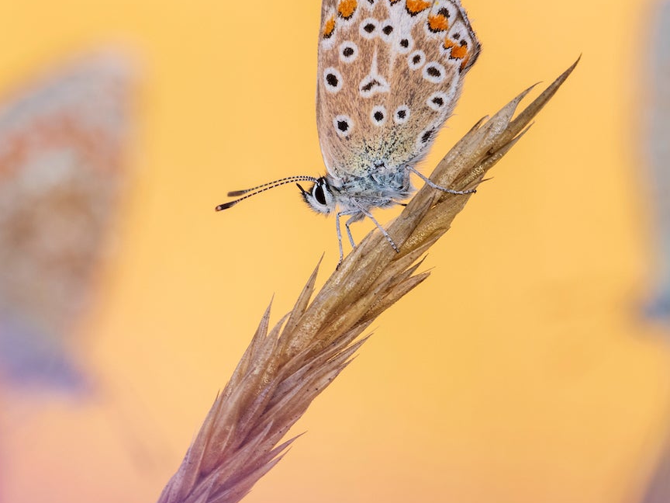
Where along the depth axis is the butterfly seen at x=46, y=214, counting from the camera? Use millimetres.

48 millimetres.

